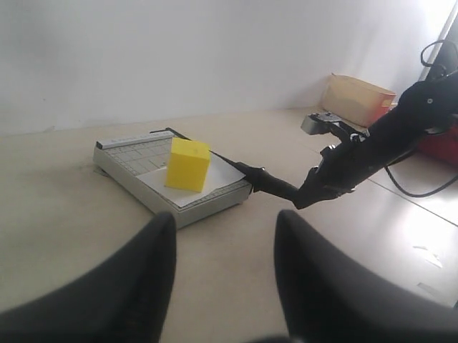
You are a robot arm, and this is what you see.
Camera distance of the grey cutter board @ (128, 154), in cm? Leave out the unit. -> 59.8
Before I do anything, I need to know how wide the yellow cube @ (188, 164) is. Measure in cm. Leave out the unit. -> 6.0
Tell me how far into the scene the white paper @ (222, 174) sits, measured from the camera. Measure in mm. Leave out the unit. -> 620
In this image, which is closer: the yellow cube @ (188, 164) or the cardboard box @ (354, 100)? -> yellow cube
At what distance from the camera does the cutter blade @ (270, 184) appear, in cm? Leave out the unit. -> 59.1
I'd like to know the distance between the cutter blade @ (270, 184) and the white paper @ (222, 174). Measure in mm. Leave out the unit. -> 90
